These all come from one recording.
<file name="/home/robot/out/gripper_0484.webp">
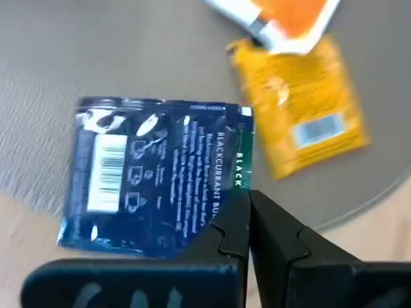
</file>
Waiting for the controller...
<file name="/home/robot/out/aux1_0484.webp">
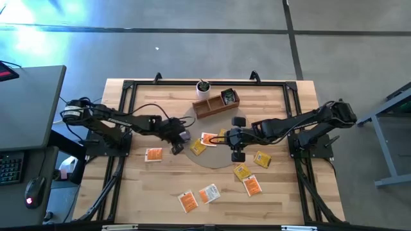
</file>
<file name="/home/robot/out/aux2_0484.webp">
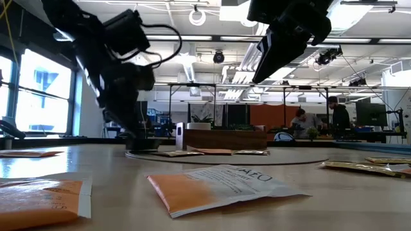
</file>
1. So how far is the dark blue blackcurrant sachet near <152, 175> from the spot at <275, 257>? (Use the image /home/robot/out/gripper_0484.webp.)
7.1 cm
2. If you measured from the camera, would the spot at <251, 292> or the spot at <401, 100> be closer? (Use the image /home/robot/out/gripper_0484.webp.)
the spot at <251, 292>
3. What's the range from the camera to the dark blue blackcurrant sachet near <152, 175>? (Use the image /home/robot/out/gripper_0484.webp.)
12.5 cm
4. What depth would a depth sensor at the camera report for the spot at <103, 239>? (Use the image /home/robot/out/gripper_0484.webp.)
12.3 cm
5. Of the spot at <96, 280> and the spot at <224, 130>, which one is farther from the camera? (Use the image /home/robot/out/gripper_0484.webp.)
the spot at <224, 130>
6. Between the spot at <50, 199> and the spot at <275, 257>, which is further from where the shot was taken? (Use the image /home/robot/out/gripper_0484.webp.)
the spot at <50, 199>
